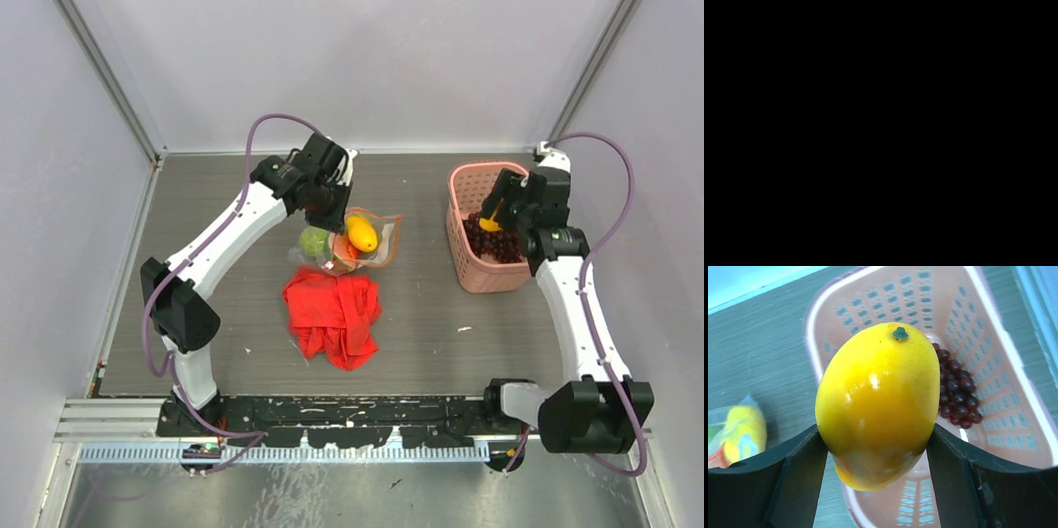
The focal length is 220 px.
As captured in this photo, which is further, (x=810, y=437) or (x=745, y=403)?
(x=745, y=403)

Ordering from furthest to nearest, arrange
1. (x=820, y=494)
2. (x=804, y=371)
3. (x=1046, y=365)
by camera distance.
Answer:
(x=804, y=371), (x=820, y=494), (x=1046, y=365)

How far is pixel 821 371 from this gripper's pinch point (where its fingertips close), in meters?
0.119

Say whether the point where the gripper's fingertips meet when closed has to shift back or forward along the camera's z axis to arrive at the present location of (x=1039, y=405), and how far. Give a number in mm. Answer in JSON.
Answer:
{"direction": "forward", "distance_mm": 39}

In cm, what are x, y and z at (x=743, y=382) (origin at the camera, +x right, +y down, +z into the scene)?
(-30.2, -3.8, 47.2)

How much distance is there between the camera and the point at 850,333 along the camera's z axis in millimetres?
307

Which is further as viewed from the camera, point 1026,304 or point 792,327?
point 792,327

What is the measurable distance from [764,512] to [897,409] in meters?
0.062

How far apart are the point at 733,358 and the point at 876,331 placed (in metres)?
0.519

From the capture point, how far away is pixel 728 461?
1.023 feet

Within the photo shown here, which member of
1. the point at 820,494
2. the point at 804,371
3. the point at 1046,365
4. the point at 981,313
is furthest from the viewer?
the point at 804,371

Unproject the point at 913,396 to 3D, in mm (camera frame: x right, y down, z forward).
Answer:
(15, -1, 96)

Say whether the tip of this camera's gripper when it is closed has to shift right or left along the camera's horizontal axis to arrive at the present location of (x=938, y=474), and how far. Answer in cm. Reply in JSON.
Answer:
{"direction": "right", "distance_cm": 3.4}

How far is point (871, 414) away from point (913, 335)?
0.134ft

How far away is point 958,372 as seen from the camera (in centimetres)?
31.7

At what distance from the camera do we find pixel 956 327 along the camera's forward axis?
31.1cm

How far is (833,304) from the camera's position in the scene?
258 mm

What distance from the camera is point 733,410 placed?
0.366 meters

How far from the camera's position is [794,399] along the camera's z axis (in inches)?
17.16

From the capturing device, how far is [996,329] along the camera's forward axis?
0.210m

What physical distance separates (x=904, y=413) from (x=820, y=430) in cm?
4.8

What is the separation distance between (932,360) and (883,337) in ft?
0.087

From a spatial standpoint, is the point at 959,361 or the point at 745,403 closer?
the point at 959,361

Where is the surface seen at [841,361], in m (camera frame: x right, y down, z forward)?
(-0.018, -0.018, 0.100)

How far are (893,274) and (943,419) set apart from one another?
227mm

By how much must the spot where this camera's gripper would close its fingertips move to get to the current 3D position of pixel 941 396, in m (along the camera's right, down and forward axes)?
(0.095, -0.022, 0.178)

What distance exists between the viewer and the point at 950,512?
0.098 metres
